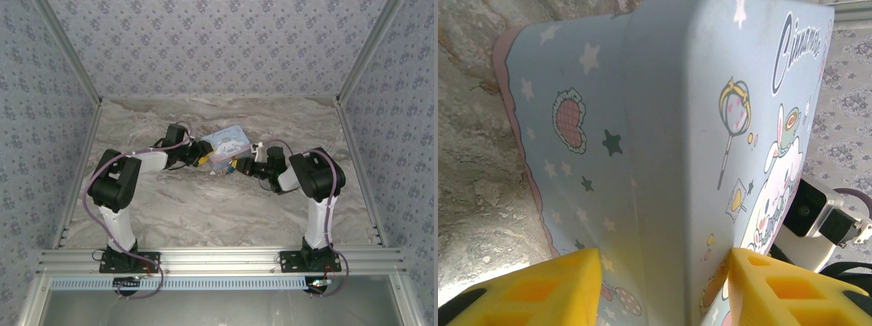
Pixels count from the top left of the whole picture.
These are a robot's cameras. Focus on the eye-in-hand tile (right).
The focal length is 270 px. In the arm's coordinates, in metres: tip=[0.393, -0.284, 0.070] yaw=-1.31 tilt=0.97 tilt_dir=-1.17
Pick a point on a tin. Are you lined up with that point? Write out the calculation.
Tin: at (662, 122)
Spot straight below the gripper: (661, 263)
Gap right in the picture ≈ -0.021 m
Gap up in the picture ≈ 0.054 m
Picture right, in the arm's axes = (cos(yaw), sin(yaw)) = (cos(-1.31), sin(-1.31)) = (0.258, -0.966)
Picture up, in the arm's axes = (-sin(yaw), cos(yaw)) = (0.966, 0.258)
Move = gap right * picture right + gap up * picture up = -0.021 * (0.258, -0.966) + 0.054 * (0.966, 0.258) = (0.047, 0.034) m
Target = tip + move = (0.393, -0.284) + (0.047, 0.034) = (0.440, -0.250) m
Length of the move = sqrt(0.047^2 + 0.034^2) = 0.058 m
Lined up (within 0.02 m)? 0.058 >= 0.02, so no
